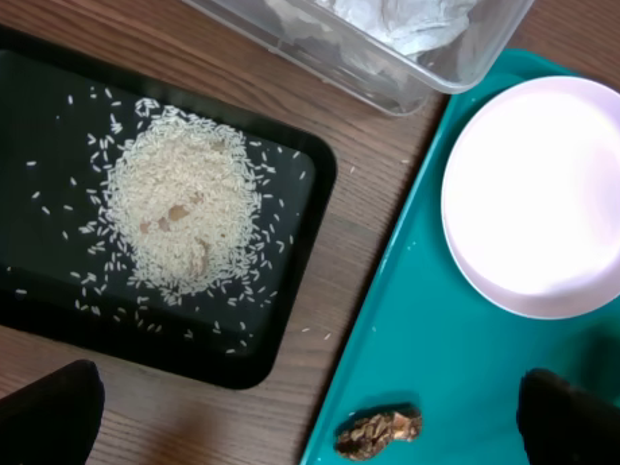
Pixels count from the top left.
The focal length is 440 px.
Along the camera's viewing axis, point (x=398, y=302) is 350 mm out.
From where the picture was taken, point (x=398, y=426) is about 343 mm away.
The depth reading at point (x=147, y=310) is 332 mm.
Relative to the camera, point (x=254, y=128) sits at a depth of 327 mm.
